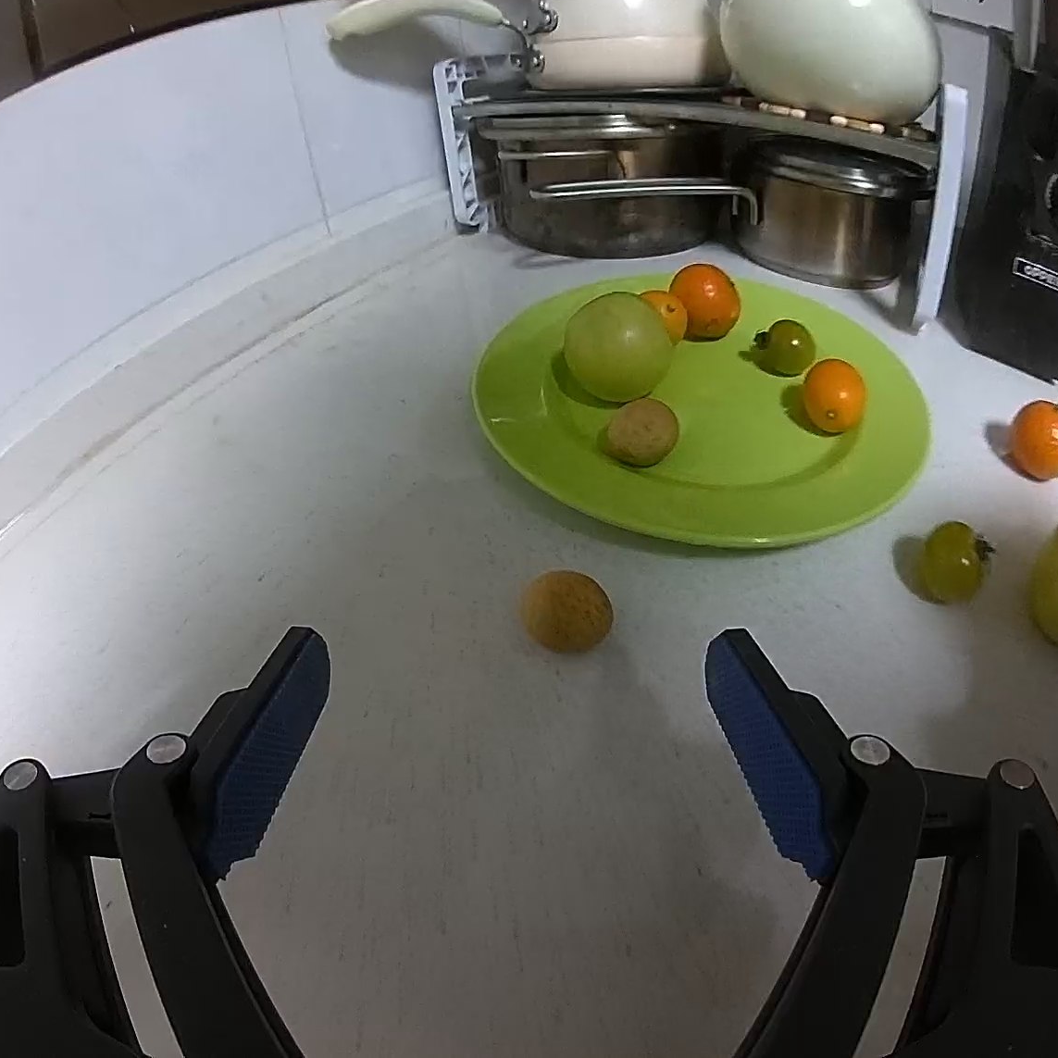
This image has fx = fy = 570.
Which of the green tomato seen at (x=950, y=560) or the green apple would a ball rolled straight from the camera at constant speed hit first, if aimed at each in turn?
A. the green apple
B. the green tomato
B.
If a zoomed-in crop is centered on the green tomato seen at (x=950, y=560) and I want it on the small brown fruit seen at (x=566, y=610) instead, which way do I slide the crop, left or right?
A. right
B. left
B.
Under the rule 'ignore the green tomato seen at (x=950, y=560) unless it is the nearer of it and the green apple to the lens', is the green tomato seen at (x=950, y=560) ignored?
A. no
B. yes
A.
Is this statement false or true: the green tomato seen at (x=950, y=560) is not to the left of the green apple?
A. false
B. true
B.
